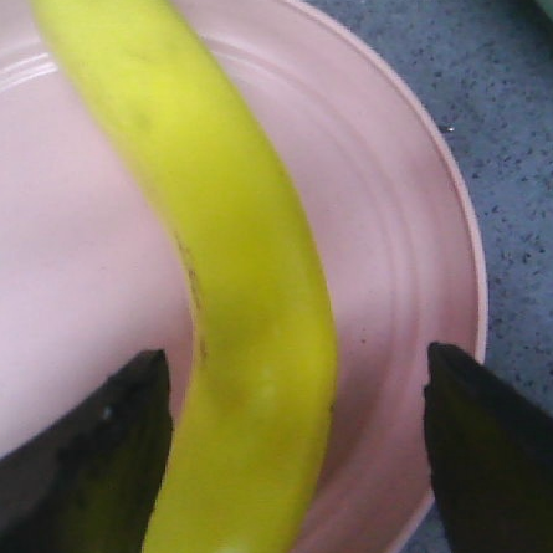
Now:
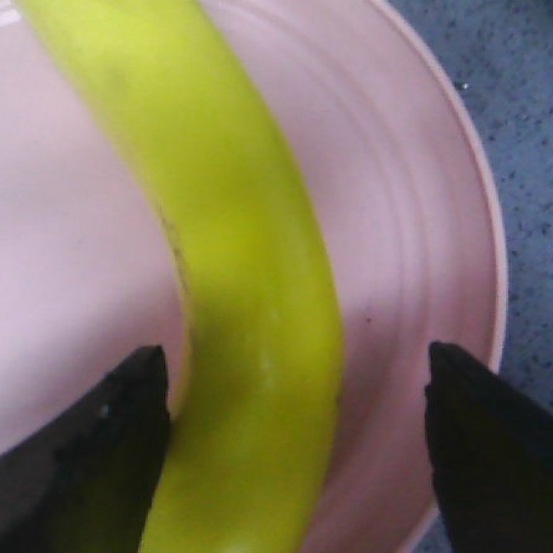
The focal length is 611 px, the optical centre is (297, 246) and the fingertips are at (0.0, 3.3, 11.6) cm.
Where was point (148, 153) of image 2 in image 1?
[168, 187]
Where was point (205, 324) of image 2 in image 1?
[214, 338]
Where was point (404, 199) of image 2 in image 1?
[395, 230]
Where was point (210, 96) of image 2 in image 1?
[223, 137]
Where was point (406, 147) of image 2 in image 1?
[397, 183]
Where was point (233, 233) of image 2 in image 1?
[241, 253]
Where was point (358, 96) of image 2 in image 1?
[353, 137]
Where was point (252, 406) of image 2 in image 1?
[254, 413]
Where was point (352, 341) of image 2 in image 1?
[347, 357]
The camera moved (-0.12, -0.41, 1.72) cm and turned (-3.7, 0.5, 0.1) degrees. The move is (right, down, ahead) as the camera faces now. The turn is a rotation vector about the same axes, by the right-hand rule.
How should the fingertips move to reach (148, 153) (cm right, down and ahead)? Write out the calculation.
In image 1: (168, 187)
Lens distortion: small
Corrected for the turn = (168, 187) rotated by (3.7, -0.5, -0.1) degrees = (161, 147)
Disparity in x = 161 - 148 = 13 px
Pixels from centre = 161 - 297 = -136 px
Depth = (focal length × move right - pixels from centre × move ahead) / disparity = (611 × (-0.12) - (-136) × 1.72) / 13 = (-73.32 - (-233.92)) / 13 = 160.6 / 13 = 12.4 cm
Right of the camera = (x - centre x) × depth / focal length = (148 - 297) × 12.4 / 611 = -3.0 cm
Down from the camera = (y - centre y) × depth / focal length = (153 - 246) × 12.4 / 611 = -1.9 cm
Offset = (right, down, depth) - fingertips = (-3.0, -1.9, 12.4) - (0.0, 3.3, 11.6) = (-3.0, -5.2, 0.8) cm
If I closed now, would that point be between the fingertips? no
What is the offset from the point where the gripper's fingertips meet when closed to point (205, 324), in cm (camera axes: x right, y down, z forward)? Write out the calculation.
In image 1: (214, 338)
Lens distortion: small
Corrected for the turn = (214, 338) rotated by (3.7, -0.5, -0.1) degrees = (209, 298)
Disparity in y = 298 - 324 = -26 px
Pixels from centre = 298 - 246 = 52 px
Depth = (focal length × move down - pixels from centre × move ahead) / disparity = (611 × (-0.41) - 52 × 1.72) / (-26) = (-250.51 - 89.44) / (-26) = -339.95 / (-26) = 13.1 cm
Right of the camera = (x - centre x) × depth / focal length = (205 - 297) × 13.1 / 611 = -2.0 cm
Down from the camera = (y - centre y) × depth / focal length = (324 - 246) × 13.1 / 611 = 1.7 cm
Offset = (right, down, depth) - fingertips = (-2.0, 1.7, 13.1) - (0.0, 3.3, 11.6) = (-2.0, -1.6, 1.5) cm
If I closed now, would that point be between the fingertips? no
